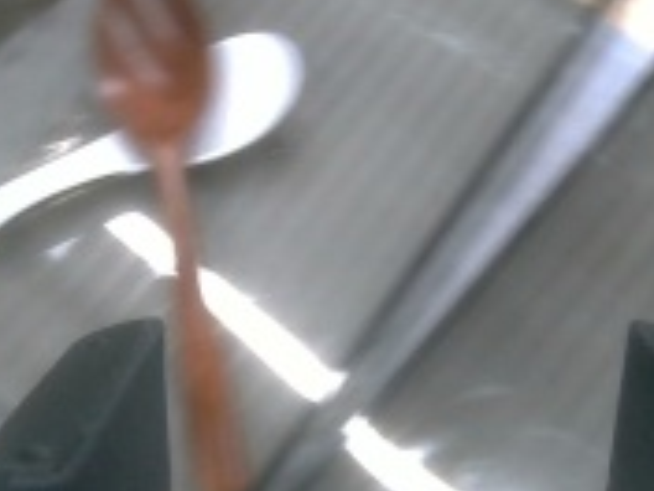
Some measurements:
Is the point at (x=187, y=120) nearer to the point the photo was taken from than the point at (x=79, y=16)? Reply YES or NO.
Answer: YES.
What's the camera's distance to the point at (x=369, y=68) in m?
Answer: Roughly 0.311 metres.
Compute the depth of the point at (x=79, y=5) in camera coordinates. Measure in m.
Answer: Looks like 0.321 metres.
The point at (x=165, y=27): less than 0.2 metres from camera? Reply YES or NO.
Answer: NO.
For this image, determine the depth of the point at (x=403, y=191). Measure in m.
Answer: It's about 0.288 metres away.
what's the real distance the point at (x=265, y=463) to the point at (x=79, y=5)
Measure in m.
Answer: That's roughly 0.193 metres.
